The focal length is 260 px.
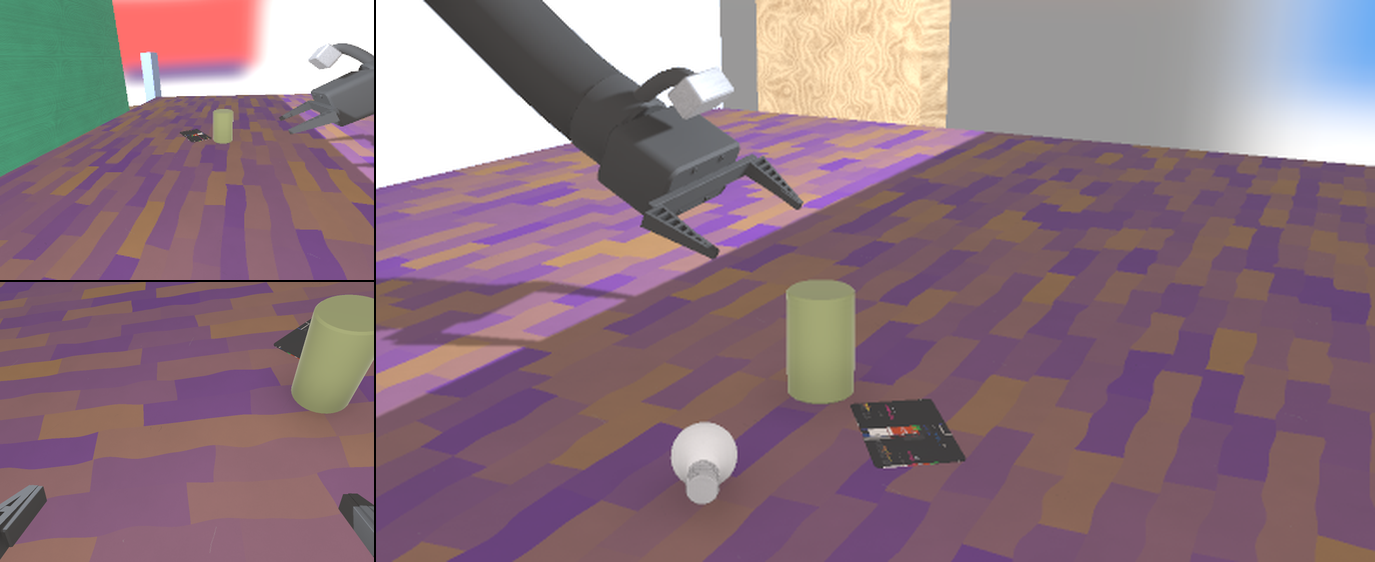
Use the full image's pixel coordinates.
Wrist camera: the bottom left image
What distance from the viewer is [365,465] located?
17.0 centimetres

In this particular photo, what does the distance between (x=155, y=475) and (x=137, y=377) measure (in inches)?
4.22

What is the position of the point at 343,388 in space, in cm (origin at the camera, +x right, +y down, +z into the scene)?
(10.7, -2.3, 17.7)

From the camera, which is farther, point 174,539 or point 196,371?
point 196,371

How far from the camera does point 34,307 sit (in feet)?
1.195

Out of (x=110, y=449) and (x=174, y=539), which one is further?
(x=110, y=449)

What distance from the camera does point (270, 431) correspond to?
7.66 inches

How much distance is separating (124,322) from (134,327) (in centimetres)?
2.0

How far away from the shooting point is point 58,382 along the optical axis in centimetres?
25.8

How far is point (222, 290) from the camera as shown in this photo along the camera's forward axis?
0.335 metres

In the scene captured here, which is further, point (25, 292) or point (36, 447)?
point (25, 292)

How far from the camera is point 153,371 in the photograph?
0.252 metres

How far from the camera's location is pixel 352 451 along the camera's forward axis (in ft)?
0.582

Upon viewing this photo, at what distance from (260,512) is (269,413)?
0.080 meters

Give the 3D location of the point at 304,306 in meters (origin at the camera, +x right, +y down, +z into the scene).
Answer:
(0.133, -0.131, 0.292)

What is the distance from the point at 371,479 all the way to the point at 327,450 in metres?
0.030

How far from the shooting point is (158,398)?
228mm
